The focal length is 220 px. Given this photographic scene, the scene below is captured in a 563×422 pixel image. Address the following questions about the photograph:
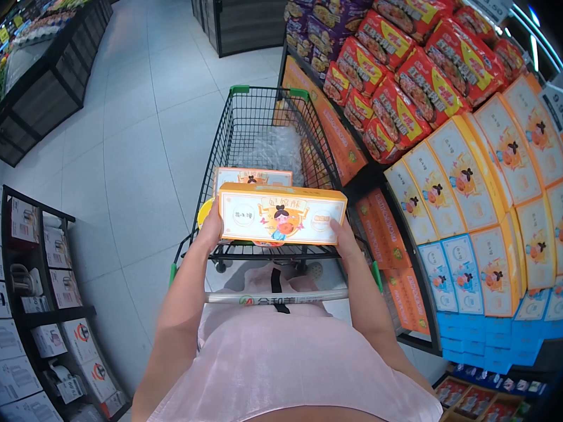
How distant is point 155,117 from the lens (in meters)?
1.65

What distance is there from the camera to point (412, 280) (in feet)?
2.37

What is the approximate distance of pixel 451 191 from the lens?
438 mm

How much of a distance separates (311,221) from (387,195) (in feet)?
1.33

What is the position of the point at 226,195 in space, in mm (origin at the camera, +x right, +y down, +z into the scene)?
(-113, -31, 440)

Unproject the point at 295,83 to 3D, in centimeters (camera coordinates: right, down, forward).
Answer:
(8.2, -68.3, 102.0)

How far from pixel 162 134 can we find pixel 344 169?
1552mm

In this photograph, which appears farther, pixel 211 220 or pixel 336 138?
pixel 336 138

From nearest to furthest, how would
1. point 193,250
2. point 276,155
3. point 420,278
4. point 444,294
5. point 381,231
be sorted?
point 193,250 → point 444,294 → point 420,278 → point 381,231 → point 276,155

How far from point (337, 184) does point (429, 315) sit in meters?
0.73

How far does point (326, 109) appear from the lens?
878 millimetres

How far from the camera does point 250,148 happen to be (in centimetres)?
108.2

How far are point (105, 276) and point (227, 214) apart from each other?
4.710 feet

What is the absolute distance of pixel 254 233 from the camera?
477mm

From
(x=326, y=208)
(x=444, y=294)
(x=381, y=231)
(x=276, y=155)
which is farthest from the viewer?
(x=276, y=155)

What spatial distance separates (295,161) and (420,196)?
26.13 inches

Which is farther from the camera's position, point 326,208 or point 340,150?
point 340,150

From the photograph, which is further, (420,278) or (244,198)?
(420,278)

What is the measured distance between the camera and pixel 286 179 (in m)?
0.77

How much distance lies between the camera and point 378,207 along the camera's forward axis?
83.1 centimetres

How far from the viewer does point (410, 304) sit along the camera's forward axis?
0.77 metres

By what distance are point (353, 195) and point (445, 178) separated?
1.801 feet

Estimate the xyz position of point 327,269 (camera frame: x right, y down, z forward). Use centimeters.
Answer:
(32.2, 40.0, 143.8)
